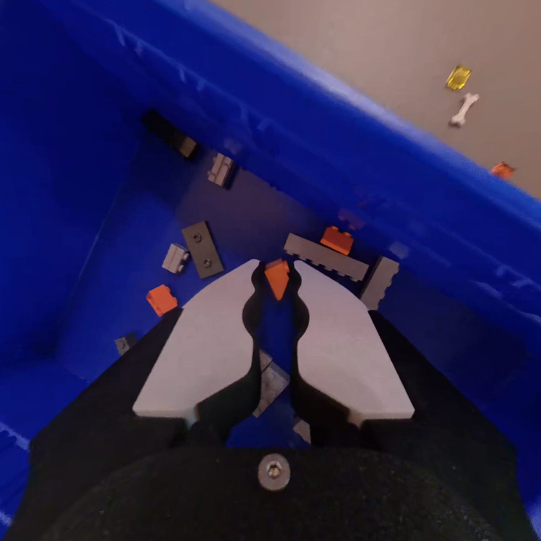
Operator: Is the blue bin at pixel column 59, row 134 nearer to the camera than the spot at column 96, row 212, or the other way round?
Robot: the blue bin at pixel column 59, row 134
Operator: Is it the case that the spot at column 428, row 332 is closer to the camera than the spot at column 403, row 181?
Robot: no
Operator: Camera-to-spot at column 236, row 61 range? Round it.
Robot: approximately 7 centimeters
